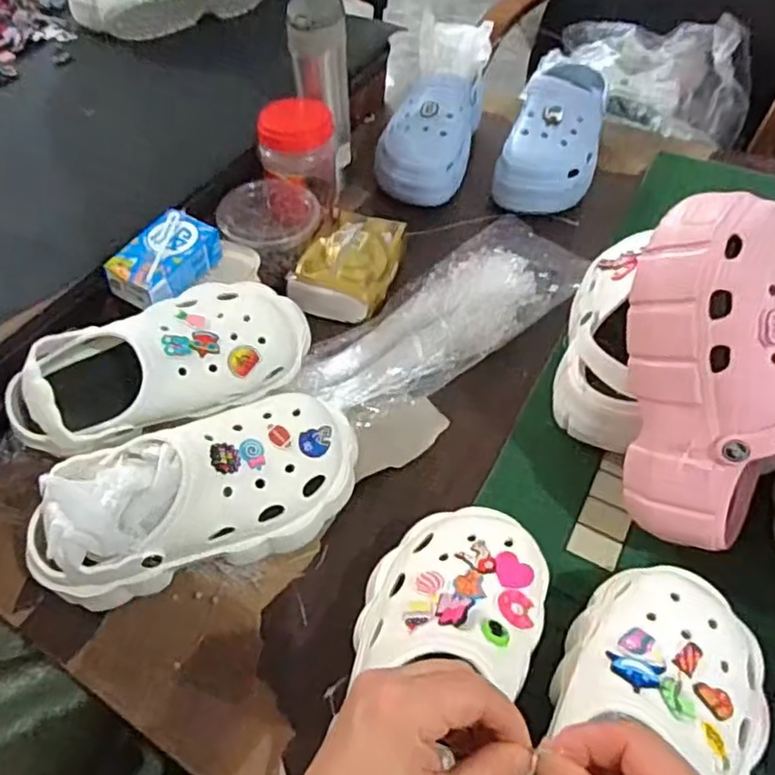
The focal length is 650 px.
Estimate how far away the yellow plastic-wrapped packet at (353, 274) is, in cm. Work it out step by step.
Opposite edges: (368, 216), (322, 318)
Real size ≈ 12.4 cm
Apparent size = sqrt((368 - 322)^2 + (318 - 216)^2) = 112 px
Distance = focal length * real size / apparent size = 650 * 12.4 / 112 = 72.0 cm
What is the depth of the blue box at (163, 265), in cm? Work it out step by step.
Opposite edges: (120, 299), (215, 227)
Real size ≈ 12.2 cm
Apparent size = sqrt((215 - 120)^2 + (299 - 227)^2) = 119 px
Distance = focal length * real size / apparent size = 650 * 12.2 / 119 = 66.6 cm
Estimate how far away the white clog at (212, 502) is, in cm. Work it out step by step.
Opposite edges: (26, 554), (358, 448)
Real size ≈ 27.5 cm
Apparent size = sqrt((358 - 26)^2 + (554 - 448)^2) = 349 px
Distance = focal length * real size / apparent size = 650 * 27.5 / 349 = 51.2 cm
